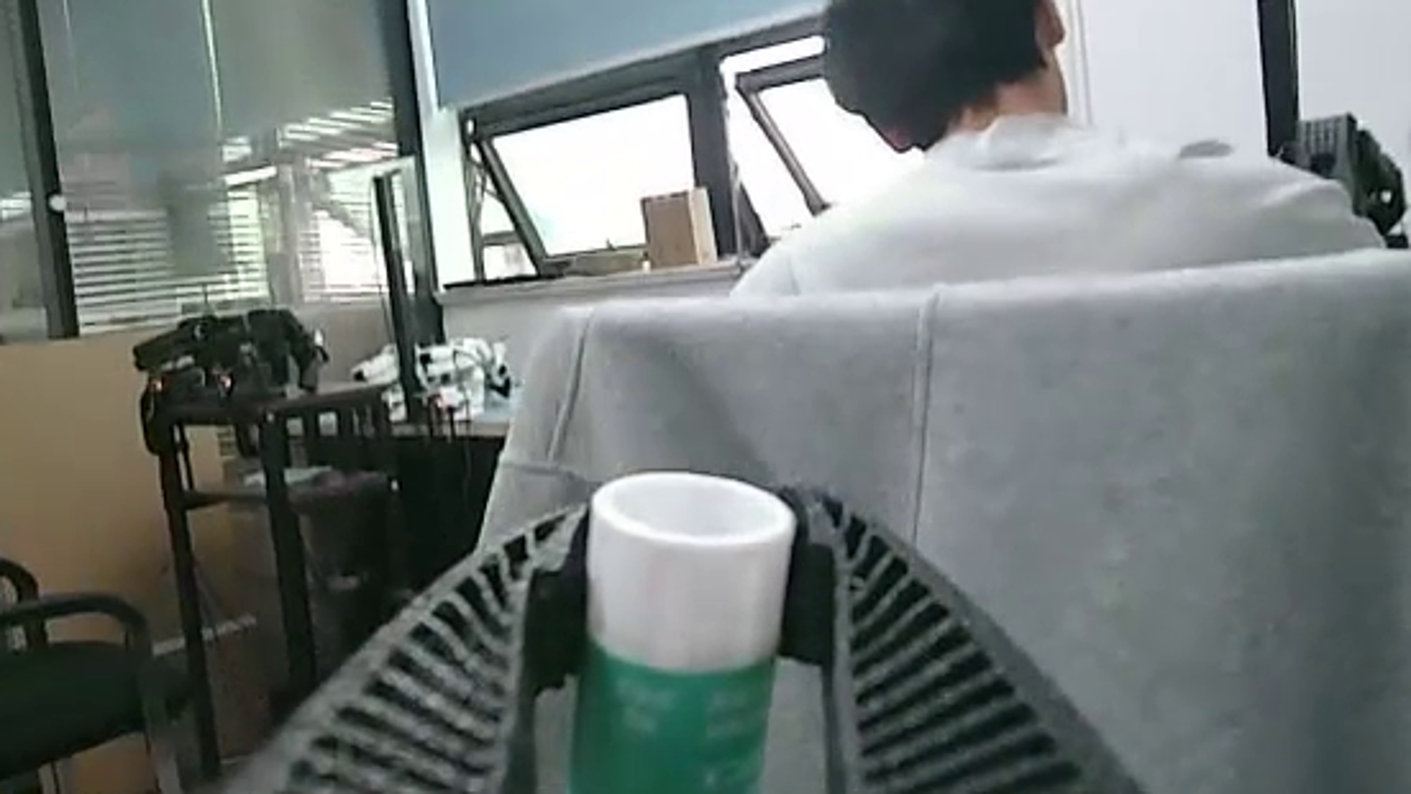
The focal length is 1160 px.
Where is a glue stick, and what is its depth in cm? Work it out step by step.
Location: (664, 751)
Opposite edges: (574, 708), (765, 725)
Apparent size = √((765 − 574)² + (725 − 708)²) = 192 px
Actual size ≈ 2.0 cm
Distance = focal length × actual size / apparent size = 1160 × 2.0 / 192 = 12.1 cm
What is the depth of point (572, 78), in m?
3.018
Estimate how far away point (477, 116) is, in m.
3.264
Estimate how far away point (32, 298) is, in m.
2.753
